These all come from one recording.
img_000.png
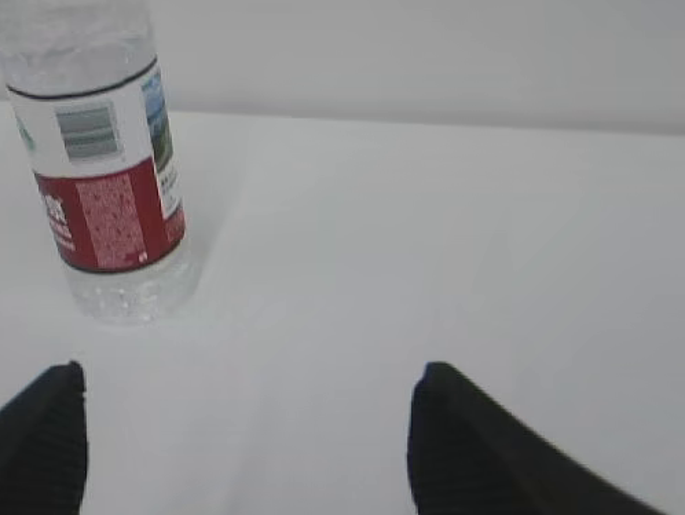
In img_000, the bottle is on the left.
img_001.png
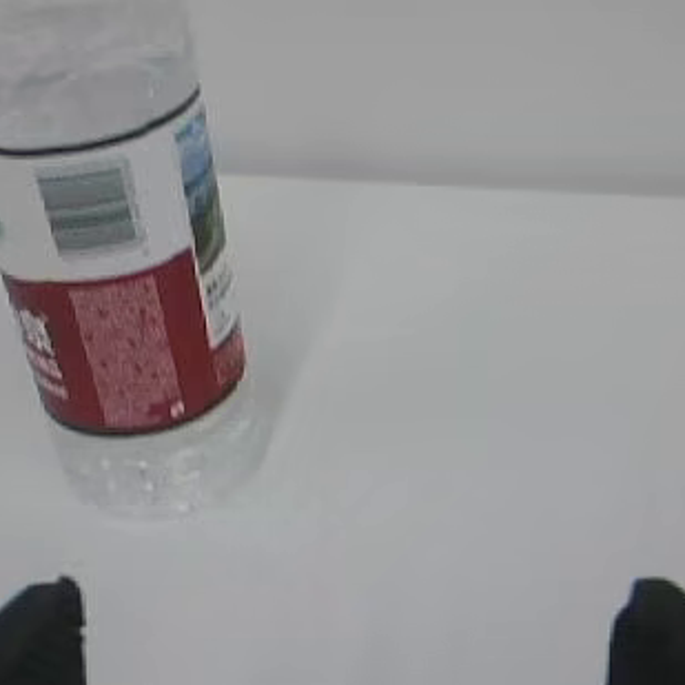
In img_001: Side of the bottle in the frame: left.
